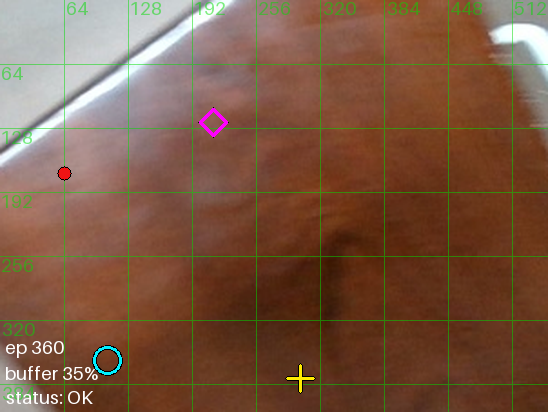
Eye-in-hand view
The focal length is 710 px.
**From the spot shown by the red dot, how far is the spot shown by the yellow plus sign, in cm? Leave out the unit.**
14.3

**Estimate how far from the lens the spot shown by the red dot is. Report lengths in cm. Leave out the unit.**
29.6

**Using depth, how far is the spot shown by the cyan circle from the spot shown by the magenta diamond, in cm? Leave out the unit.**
11.8

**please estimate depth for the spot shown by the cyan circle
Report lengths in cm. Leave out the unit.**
31.5

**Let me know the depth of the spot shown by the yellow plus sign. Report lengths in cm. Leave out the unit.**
32.8

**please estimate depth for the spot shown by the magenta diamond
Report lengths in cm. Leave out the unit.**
29.9

